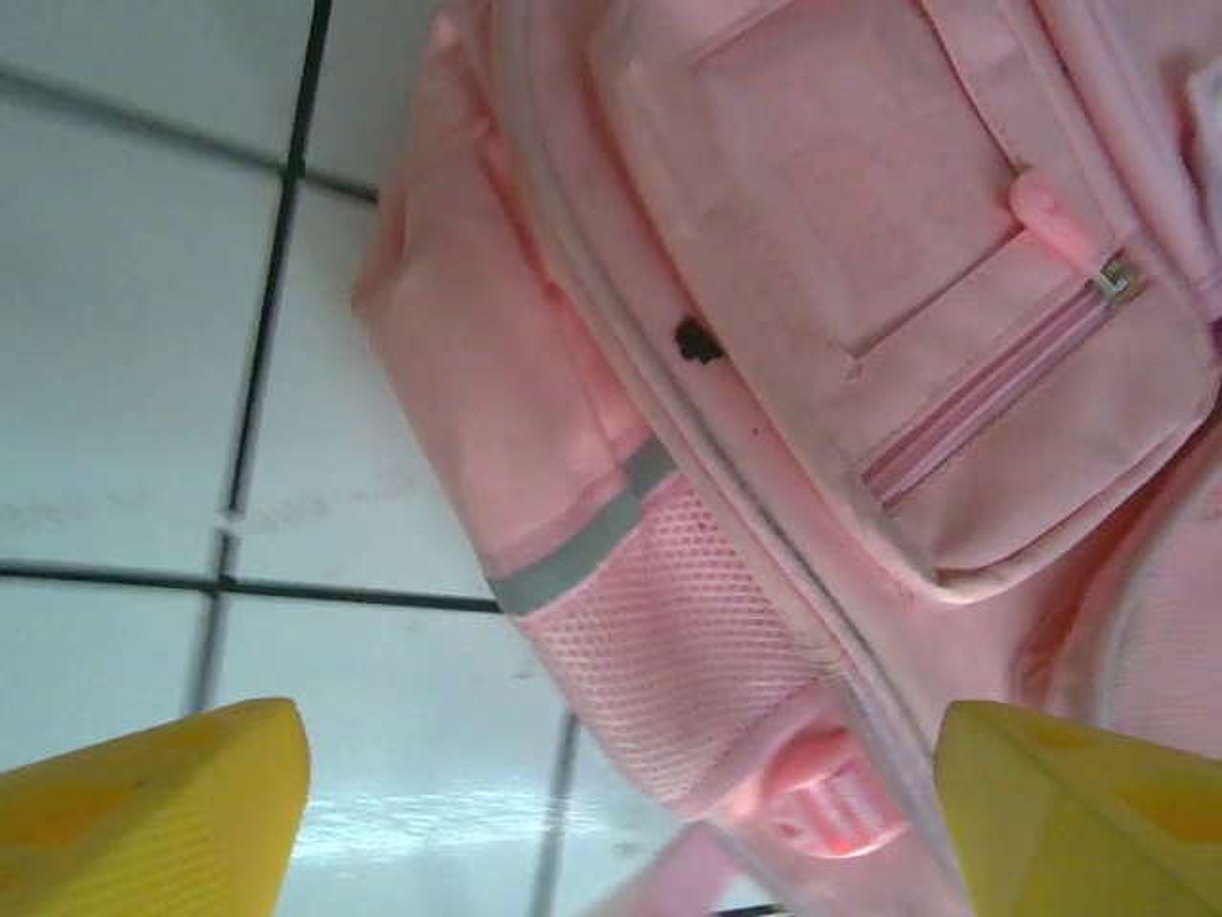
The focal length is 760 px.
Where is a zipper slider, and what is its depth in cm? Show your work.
Location: (1037, 201)
Edges: (1015, 182), (1131, 296)
Size in the image = √((1131 − 1015)² + (296 − 182)²) = 163 px
Actual size ≈ 3.9 cm
Depth = focal length × actual size ÷ size in the image = 760 × 3.9 ÷ 163 = 18.2 cm
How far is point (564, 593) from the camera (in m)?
0.167
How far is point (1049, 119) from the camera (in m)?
0.178
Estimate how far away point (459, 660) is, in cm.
20.6
